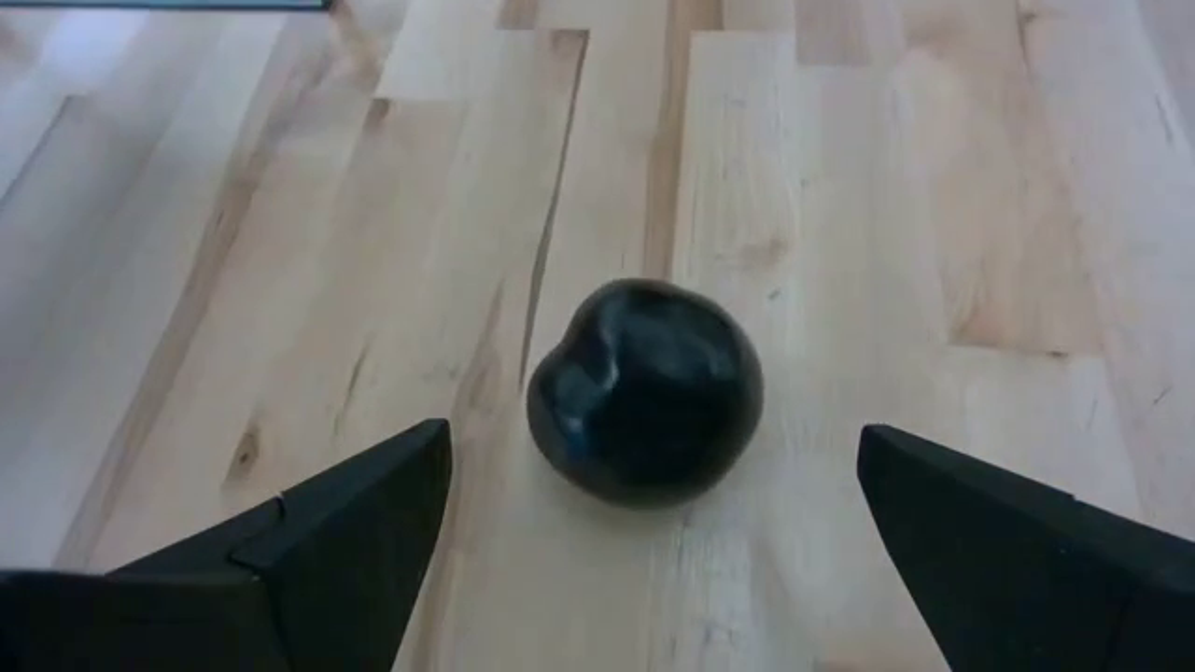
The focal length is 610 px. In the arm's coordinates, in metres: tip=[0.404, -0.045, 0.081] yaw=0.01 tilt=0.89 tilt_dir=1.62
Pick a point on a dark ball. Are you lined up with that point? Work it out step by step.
Dark ball: at (645, 391)
Where the gripper would land, going straight down: (654, 499)
Error right in the image ≈ -0.002 m
Error up in the image ≈ 0.017 m
Image right, in the arm's axes = (cos(yaw), sin(yaw)) = (cos(0.01), sin(0.01)) = (1.000, 0.010)
Image up, in the arm's axes = (-sin(yaw), cos(yaw)) = (-0.010, 1.000)
Move = error right · image right + error up · image up = -0.002 · (1.000, 0.010) + 0.017 · (-0.010, 1.000) = (-0.002, 0.017) m
Goal = tip + move = (0.404, -0.045) + (-0.002, 0.017) = (0.402, -0.028) m
Length of the move = √((-0.002)² + 0.017²) = 0.017 m
Lined up (within 0.02 m)? 0.017 < 0.02, so yes
